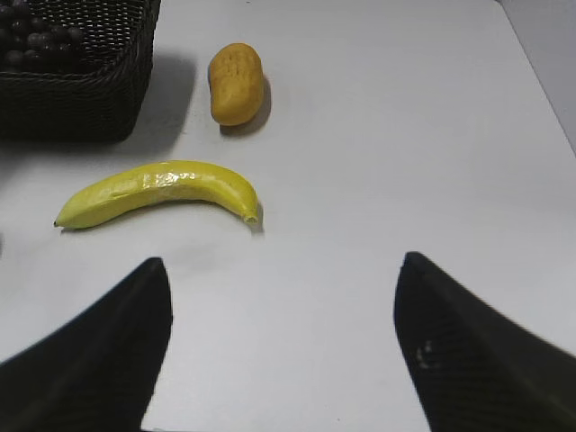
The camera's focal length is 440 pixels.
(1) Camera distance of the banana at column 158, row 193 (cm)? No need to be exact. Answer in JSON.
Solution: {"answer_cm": 42}
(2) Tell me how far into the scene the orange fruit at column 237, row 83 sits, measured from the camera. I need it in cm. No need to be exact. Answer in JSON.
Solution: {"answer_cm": 49}
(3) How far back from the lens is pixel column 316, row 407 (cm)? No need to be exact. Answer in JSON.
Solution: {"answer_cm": 32}
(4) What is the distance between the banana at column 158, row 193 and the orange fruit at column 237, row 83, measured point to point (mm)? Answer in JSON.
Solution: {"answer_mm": 153}
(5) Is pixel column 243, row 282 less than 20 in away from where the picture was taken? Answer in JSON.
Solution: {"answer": true}
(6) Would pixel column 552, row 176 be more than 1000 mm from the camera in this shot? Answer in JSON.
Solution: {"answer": false}
